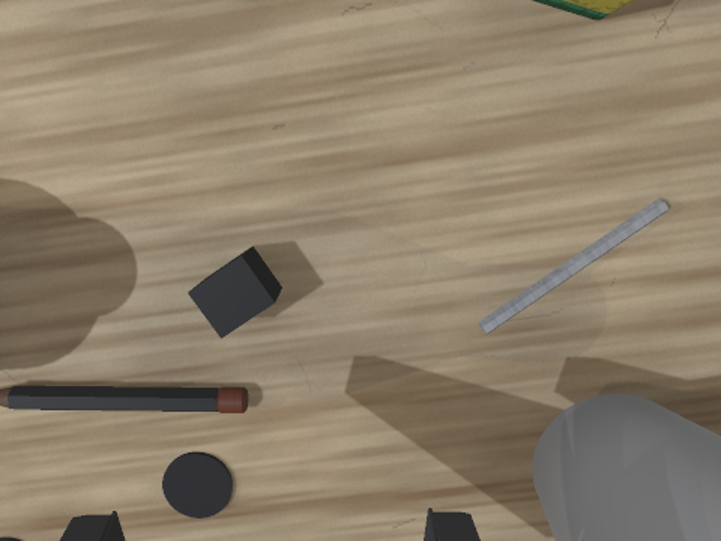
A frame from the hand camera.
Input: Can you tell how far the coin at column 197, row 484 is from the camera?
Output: ~19.5 centimetres.
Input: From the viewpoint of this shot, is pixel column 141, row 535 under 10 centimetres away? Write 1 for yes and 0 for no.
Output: 0
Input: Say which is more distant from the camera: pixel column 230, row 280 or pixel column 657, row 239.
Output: Pixel column 657, row 239.
